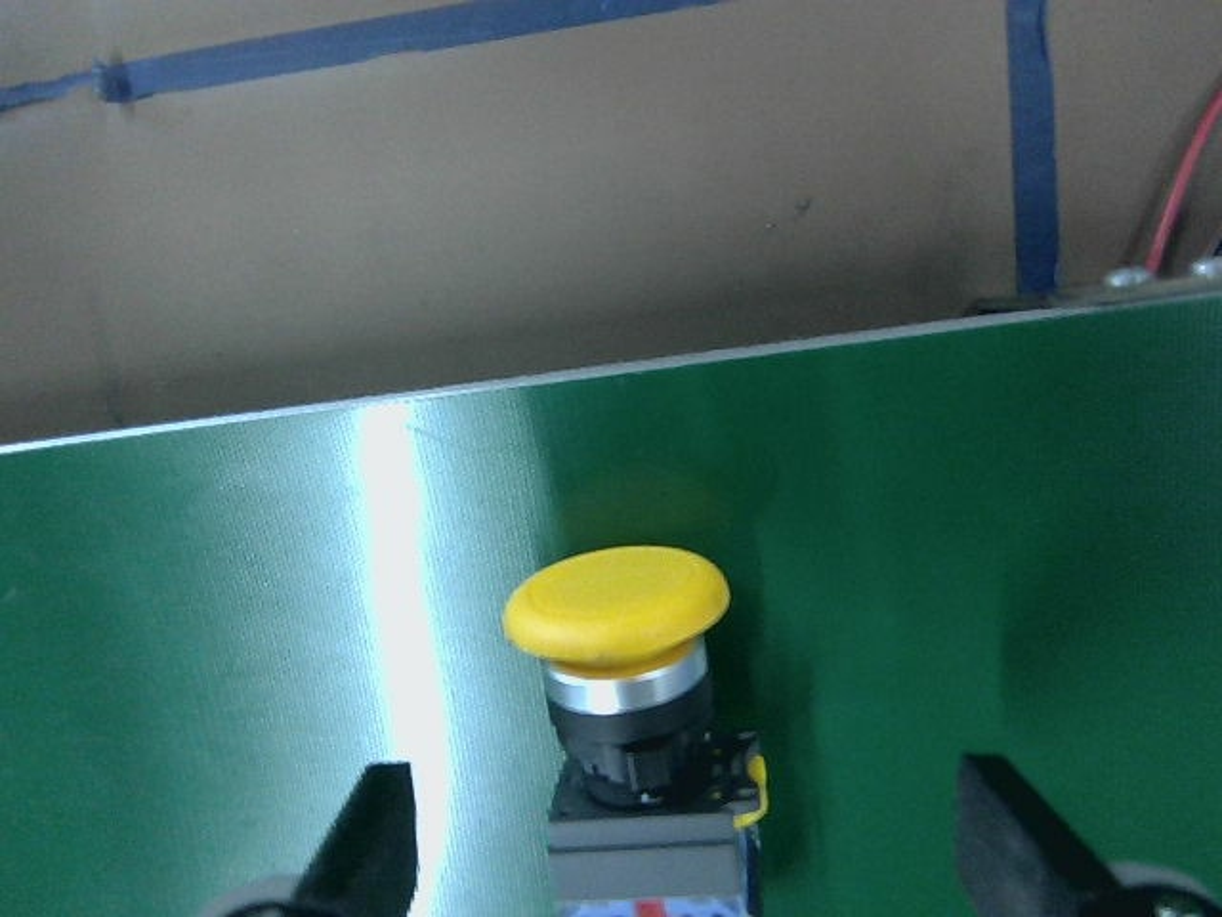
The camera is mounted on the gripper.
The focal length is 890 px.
- The yellow button — how long is it? Tell me briefly.
- Estimated 0.040 m.
- How far does the camera sit from the yellow button? Tell me briefly.
- Approximately 0.153 m.
